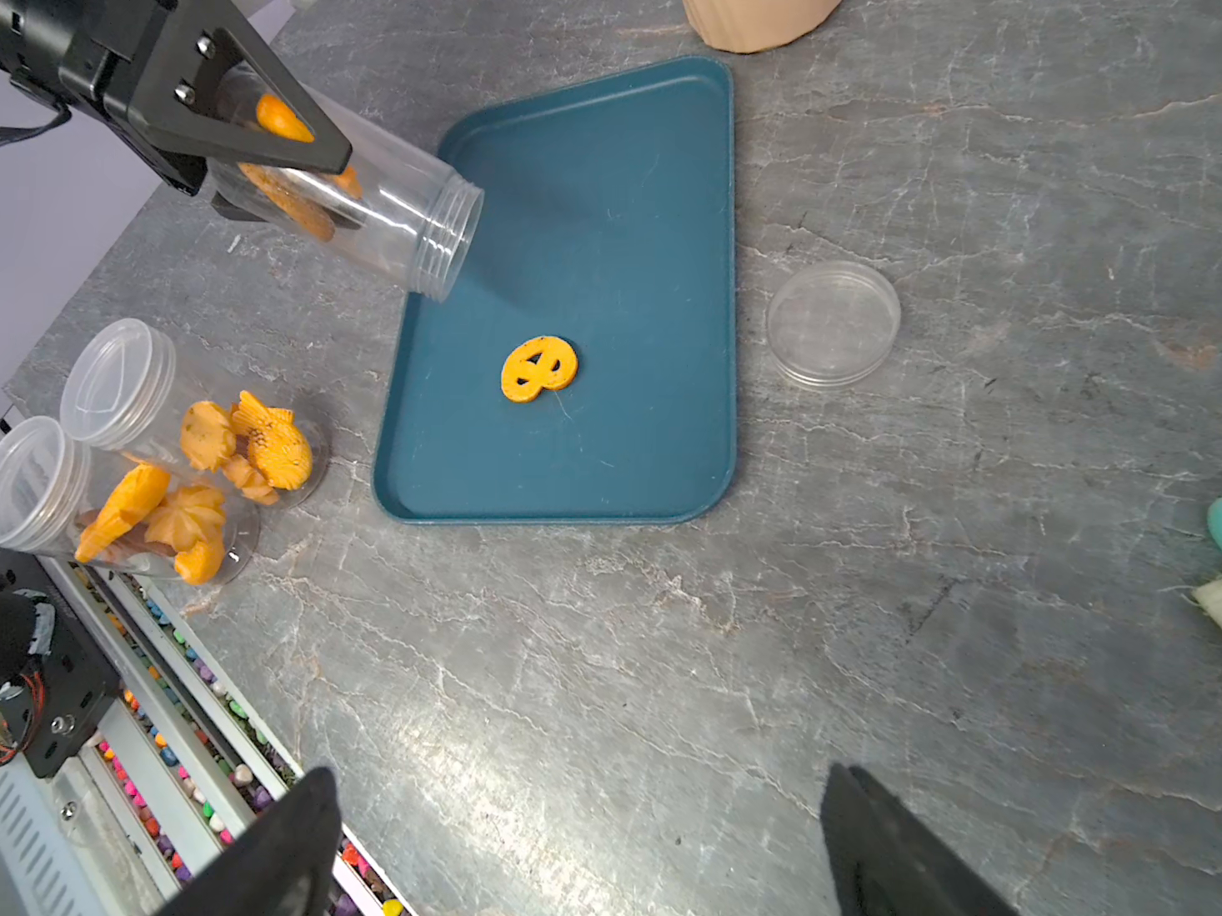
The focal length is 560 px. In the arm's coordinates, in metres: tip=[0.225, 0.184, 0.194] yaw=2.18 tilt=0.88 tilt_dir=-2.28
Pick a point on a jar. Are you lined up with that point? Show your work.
Jar: pixel (44, 484)
Spot straight below the gripper: (698, 758)
Offset right in the picture ≈ -0.294 m
Offset up in the picture ≈ 0.113 m
Picture right, in the arm's axes = (cos(yaw), sin(yaw)) = (cos(2.18), sin(2.18)) = (-0.572, 0.820)
Picture up, in the arm's axes = (-sin(yaw), cos(yaw)) = (-0.820, -0.572)
Move = offset right × picture right + offset up × picture up = -0.294 × (-0.572, 0.820) + 0.113 × (-0.820, -0.572) = (0.076, -0.306) m
New position = tip + move = (0.225, 0.184) + (0.076, -0.306) = (0.301, -0.122) m
Length of the move = √(0.076² + (-0.306)²) = 0.315 m
Lined up (within 0.02 m)? 0.315 ≥ 0.02, so no
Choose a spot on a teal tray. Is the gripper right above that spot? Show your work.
Teal tray: pixel (600, 262)
Spot straight below the gripper: (698, 758)
Offset right in the picture ≈ -0.041 m
Offset up in the picture ≈ 0.273 m
Picture right, in the arm's axes = (cos(yaw), sin(yaw)) = (cos(2.18), sin(2.18)) = (-0.572, 0.820)
Picture up, in the arm's axes = (-sin(yaw), cos(yaw)) = (-0.820, -0.572)
Move = offset right × picture right + offset up × picture up = -0.041 × (-0.572, 0.820) + 0.273 × (-0.820, -0.572) = (-0.200, -0.190) m
New position = tip + move = (0.225, 0.184) + (-0.200, -0.190) = (0.025, -0.006) m
Length of the move = √((-0.200)² + (-0.190)²) = 0.276 m
Lined up (within 0.02 m)? 0.276 ≥ 0.02, so no
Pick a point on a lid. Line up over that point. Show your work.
Lid: pixel (833, 317)
Spot straight below the gripper: (698, 758)
Offset right in the picture ≈ 0.088 m
Offset up in the picture ≈ 0.206 m
Picture right, in the arm's axes = (cos(yaw), sin(yaw)) = (cos(2.18), sin(2.18)) = (-0.572, 0.820)
Picture up, in the arm's axes = (-sin(yaw), cos(yaw)) = (-0.820, -0.572)
Move = offset right × picture right + offset up × picture up = 0.088 × (-0.572, 0.820) + 0.206 × (-0.820, -0.572) = (-0.219, -0.046) m
New position = tip + move = (0.225, 0.184) + (-0.219, -0.046) = (0.006, 0.138) m
Length of the move = √((-0.219)² + (-0.046)²) = 0.224 m
Lined up before moving (within 0.02 m)? 0.224 ≥ 0.02, so no
